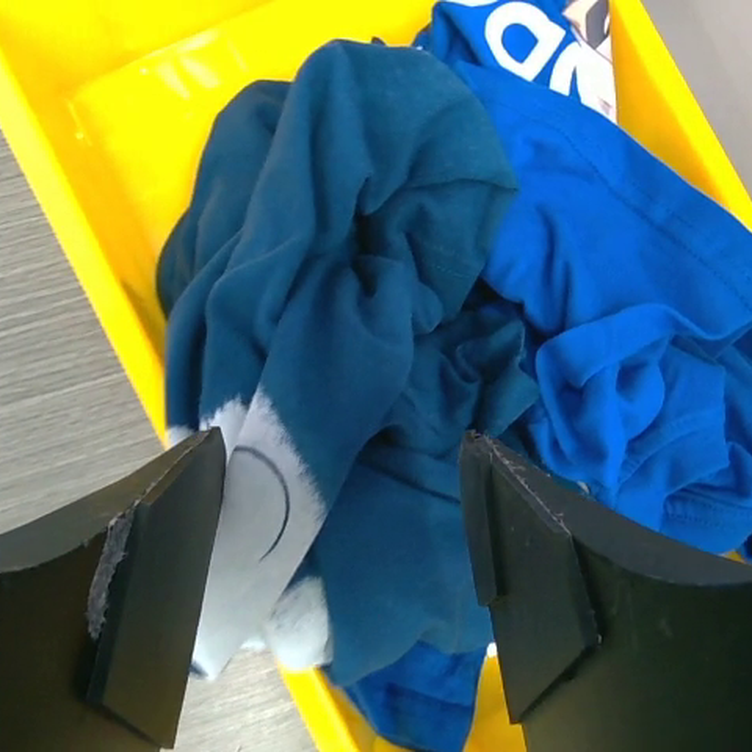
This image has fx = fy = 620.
### What distance is the blue fabric at [417, 701] from the robot's fingertips, in centimetres? Roughly is fine.
16

### Say whether the yellow tray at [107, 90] is less than 30 centimetres from the pincer tips. Reply YES or NO.
YES

### How far off is the cloth at [332, 235] from whoever took this picture, in centimetres? Roughly is fine.
19

